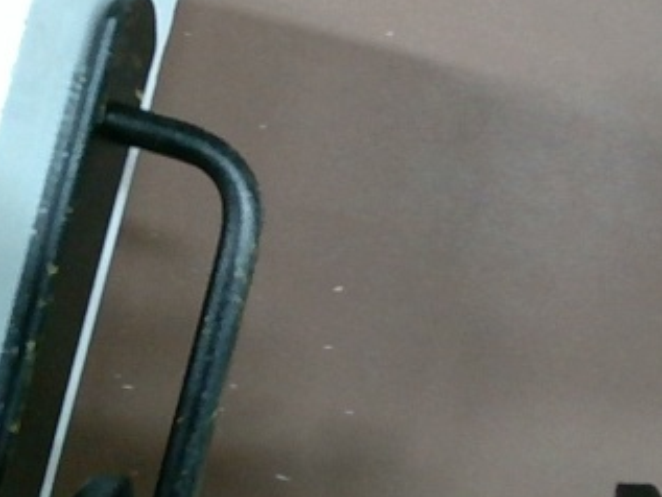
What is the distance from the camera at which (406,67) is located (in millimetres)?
300

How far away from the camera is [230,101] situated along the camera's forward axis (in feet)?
0.99

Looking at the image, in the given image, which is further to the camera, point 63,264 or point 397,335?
point 397,335

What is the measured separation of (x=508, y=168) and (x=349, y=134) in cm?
6.1

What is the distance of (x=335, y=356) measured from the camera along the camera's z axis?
0.983ft

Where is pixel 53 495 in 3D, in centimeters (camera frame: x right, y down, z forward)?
(-9.7, 8.7, 30.1)

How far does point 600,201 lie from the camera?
29.7 cm

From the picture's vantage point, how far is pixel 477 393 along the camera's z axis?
0.978 ft

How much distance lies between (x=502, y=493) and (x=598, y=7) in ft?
0.62

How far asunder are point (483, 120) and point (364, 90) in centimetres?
4.6

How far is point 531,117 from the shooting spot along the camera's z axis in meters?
0.30

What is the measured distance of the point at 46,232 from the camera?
0.14 metres

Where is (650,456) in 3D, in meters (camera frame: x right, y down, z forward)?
(0.121, 0.079, 0.295)

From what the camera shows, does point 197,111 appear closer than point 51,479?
No

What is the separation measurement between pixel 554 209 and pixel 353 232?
76mm

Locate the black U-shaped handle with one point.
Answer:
[224,280]

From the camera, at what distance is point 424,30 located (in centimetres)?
30.0

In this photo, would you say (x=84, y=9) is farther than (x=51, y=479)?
No
